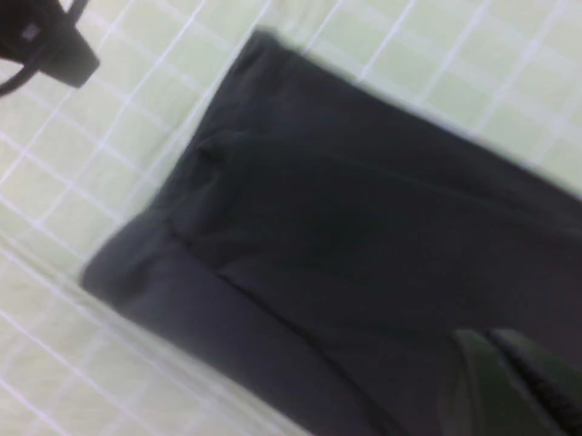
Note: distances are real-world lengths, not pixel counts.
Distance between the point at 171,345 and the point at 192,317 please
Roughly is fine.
3 cm
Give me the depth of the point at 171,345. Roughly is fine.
40 cm
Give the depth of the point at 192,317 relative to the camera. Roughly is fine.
40 cm
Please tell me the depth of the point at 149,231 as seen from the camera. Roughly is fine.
41 cm
